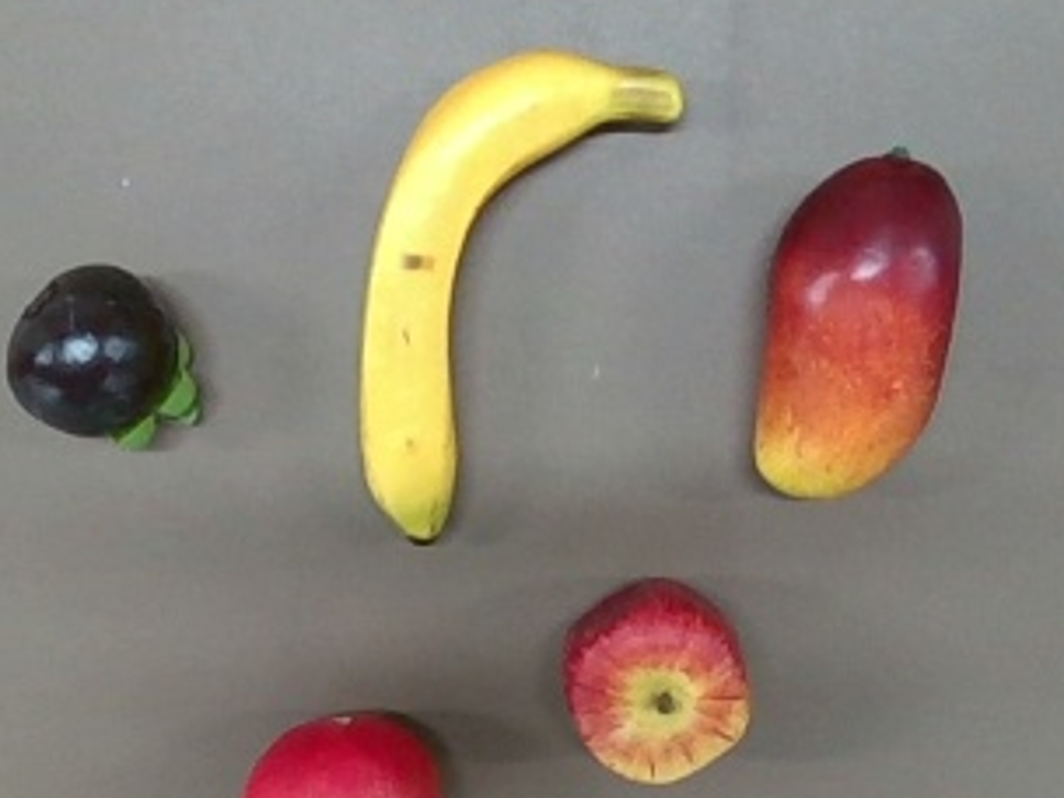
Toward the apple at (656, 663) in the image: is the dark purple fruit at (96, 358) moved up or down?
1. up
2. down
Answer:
2. down
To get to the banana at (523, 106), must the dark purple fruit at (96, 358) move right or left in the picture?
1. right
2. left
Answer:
1. right
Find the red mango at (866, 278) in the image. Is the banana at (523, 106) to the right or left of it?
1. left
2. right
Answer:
1. left
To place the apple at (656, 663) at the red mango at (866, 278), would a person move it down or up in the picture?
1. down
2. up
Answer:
2. up
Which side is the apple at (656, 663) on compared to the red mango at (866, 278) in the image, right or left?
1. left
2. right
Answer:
1. left
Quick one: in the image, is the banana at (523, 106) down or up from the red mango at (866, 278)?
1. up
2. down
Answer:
1. up
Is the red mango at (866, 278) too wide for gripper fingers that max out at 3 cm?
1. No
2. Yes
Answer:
2. Yes
